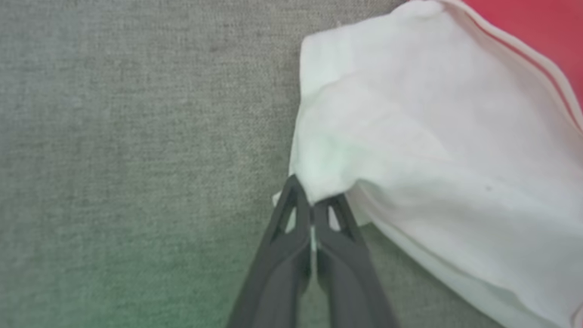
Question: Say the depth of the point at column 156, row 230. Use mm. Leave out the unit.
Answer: 111

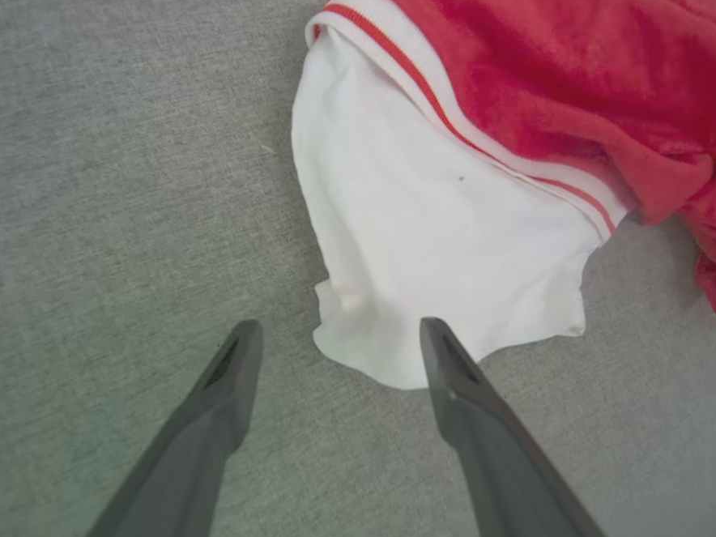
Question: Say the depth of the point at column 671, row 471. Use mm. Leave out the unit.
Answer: 176

